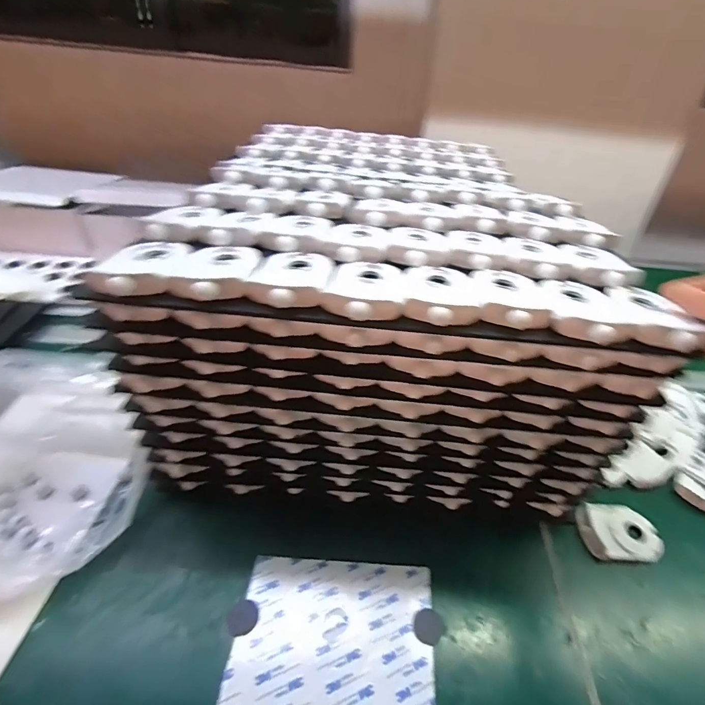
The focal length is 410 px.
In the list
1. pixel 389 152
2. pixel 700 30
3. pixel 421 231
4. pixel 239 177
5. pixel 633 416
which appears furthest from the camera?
pixel 700 30

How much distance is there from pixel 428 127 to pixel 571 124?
0.507 m

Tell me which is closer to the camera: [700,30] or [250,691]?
[250,691]

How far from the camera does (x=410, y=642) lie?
38.6 centimetres

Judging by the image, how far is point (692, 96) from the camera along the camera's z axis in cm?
110.6

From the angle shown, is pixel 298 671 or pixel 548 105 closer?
pixel 298 671

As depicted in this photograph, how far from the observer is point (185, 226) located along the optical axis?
1.269ft

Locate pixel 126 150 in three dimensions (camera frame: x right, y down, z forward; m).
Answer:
(-0.790, -0.721, 1.469)

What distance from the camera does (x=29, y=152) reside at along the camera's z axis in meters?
1.299

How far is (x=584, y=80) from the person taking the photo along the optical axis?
1248 mm

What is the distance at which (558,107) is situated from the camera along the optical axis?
131.8cm

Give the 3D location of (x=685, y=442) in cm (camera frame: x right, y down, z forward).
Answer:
(45.3, 12.0, 52.1)

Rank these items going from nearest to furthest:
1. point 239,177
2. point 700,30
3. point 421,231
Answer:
point 421,231 → point 239,177 → point 700,30

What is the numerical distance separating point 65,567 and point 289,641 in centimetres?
22.7

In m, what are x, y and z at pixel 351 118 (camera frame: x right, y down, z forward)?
(0.002, -0.884, 1.475)

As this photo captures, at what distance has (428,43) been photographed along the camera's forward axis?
1263 millimetres

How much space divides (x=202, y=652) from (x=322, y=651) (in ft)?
0.340

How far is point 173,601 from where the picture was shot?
1.367ft

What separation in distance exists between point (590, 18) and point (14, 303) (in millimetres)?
1677

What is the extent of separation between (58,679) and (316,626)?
0.685 ft

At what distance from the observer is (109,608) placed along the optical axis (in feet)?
1.357

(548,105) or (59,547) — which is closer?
(59,547)

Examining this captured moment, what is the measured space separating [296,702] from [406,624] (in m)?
0.109
